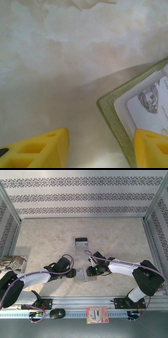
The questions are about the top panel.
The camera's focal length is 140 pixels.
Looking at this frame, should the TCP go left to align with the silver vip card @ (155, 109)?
No
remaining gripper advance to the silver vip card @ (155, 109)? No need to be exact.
3 cm
